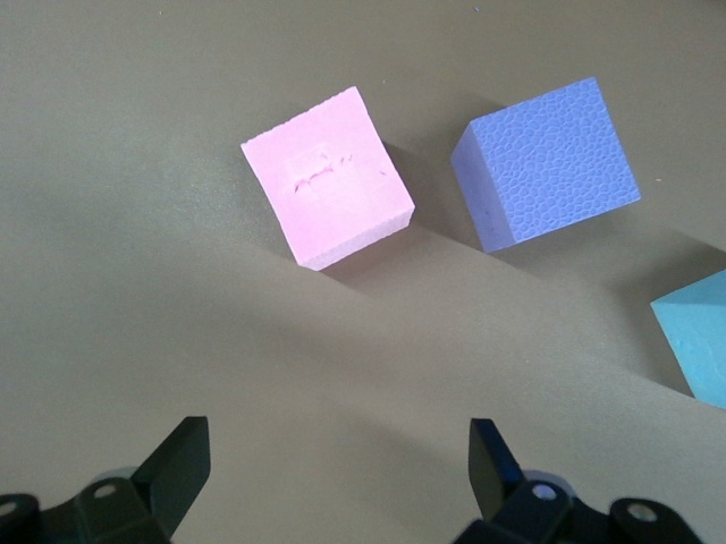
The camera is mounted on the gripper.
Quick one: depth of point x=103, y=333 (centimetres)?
About 26.3 cm
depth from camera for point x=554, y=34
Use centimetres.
About 25.7 cm
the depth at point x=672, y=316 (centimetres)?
About 23.8 cm
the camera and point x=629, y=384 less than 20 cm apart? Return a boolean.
False
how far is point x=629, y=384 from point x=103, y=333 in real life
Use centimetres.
About 31.0 cm
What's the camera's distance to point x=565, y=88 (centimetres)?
About 19.6 cm
